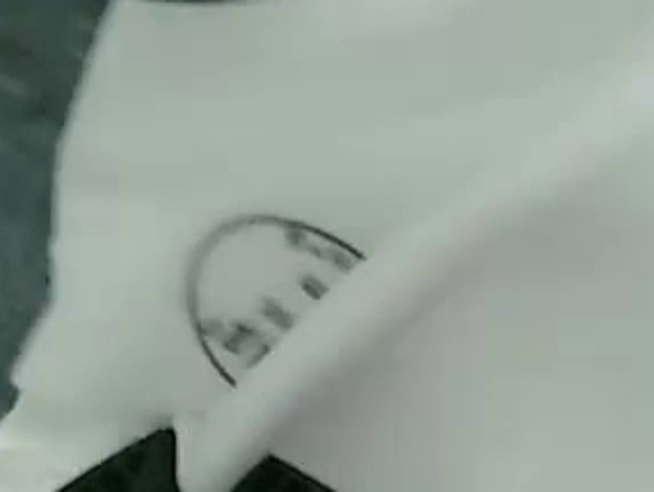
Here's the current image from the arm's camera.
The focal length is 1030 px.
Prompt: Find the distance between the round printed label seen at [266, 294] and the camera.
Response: approximately 0.147 m

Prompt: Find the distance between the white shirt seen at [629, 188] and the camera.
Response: approximately 0.143 m

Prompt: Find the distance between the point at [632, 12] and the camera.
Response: approximately 0.138 m

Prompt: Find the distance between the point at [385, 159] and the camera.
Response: approximately 0.143 m

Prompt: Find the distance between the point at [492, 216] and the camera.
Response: approximately 0.143 m

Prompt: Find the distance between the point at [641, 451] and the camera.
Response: approximately 0.153 m

